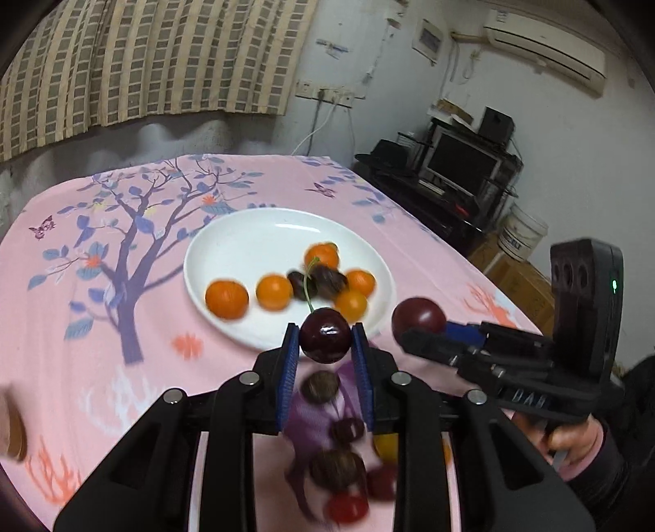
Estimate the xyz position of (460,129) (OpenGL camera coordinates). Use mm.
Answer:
(781, 802, -1128)

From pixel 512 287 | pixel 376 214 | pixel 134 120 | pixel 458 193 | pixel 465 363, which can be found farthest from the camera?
pixel 458 193

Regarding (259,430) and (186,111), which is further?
(186,111)

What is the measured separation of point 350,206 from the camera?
52.0 centimetres

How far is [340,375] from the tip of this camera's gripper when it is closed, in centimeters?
12.4

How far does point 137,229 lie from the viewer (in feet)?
0.997

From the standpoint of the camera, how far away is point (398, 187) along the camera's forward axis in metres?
1.174

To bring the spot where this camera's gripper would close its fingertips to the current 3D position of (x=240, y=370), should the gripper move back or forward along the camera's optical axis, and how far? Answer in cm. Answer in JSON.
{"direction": "forward", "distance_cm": 7.8}

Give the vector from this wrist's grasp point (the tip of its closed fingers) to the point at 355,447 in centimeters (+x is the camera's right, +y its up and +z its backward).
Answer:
(2.7, -11.9, -4.7)

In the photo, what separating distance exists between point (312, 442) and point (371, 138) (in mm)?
1485

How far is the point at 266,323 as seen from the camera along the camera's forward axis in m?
0.251

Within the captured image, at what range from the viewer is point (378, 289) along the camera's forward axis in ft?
1.047

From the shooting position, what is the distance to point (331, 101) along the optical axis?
1.058 m

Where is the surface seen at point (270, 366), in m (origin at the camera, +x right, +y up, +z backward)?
(-0.020, -0.036, -0.087)

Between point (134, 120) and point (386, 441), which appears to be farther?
point (134, 120)

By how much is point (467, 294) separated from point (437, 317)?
25.6 cm

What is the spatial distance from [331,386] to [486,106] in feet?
5.161

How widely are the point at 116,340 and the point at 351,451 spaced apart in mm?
240

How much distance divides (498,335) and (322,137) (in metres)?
1.248

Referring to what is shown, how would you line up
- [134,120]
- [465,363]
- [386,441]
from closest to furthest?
1. [465,363]
2. [386,441]
3. [134,120]

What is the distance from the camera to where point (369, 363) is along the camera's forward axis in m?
0.087

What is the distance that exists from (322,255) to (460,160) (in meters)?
1.386

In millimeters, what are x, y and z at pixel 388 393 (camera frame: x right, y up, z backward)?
(20, -39, -70)

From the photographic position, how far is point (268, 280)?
0.252 meters

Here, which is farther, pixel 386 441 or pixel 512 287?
pixel 512 287

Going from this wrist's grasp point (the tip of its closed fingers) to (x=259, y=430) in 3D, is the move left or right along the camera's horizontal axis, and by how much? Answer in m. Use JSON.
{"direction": "left", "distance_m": 0.019}

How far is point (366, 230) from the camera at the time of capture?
45.7cm
